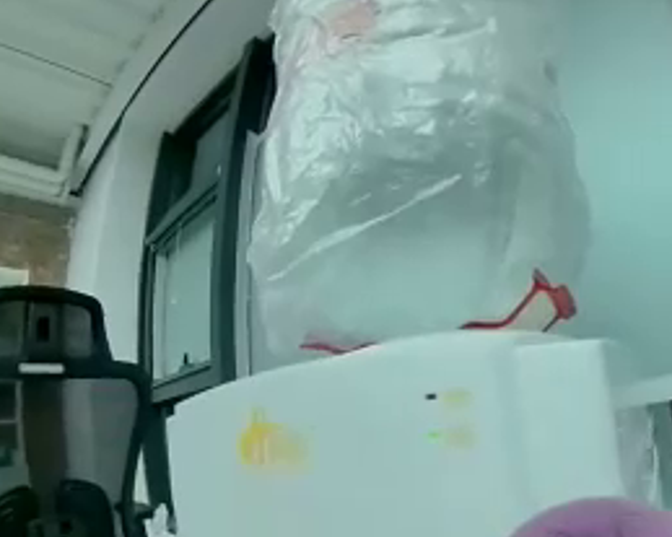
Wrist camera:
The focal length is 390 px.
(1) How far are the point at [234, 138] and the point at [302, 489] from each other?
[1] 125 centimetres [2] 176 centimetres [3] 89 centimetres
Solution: [2] 176 centimetres
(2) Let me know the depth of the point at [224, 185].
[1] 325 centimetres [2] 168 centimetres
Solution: [2] 168 centimetres
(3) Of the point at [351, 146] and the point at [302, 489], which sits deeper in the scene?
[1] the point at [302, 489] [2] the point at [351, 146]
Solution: [2] the point at [351, 146]
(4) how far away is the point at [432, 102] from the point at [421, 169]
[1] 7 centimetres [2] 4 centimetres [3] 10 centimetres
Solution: [2] 4 centimetres
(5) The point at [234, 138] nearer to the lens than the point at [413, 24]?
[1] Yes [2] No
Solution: [2] No
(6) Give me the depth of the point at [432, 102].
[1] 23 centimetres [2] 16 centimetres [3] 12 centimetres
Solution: [1] 23 centimetres
